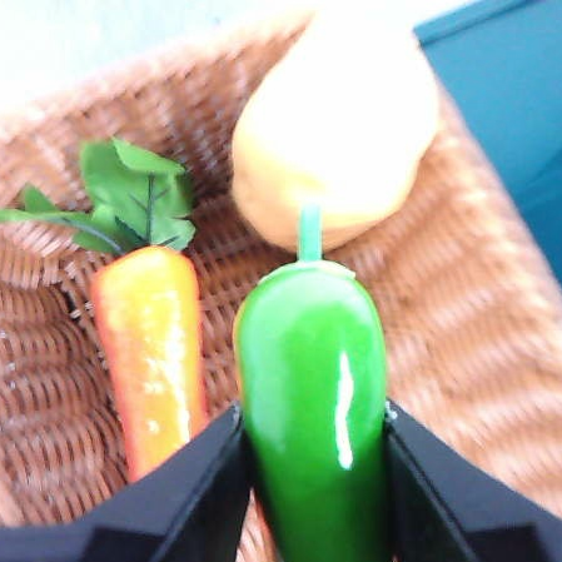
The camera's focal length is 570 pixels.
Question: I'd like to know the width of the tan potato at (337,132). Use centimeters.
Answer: Something like 6.8 centimeters.

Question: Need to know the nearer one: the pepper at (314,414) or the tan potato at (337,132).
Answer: The pepper is in front.

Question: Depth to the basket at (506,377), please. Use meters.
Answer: The basket at (506,377) sits about 0.214 meters away.

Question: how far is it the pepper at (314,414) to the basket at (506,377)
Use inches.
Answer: Best guess: 5.3 inches.

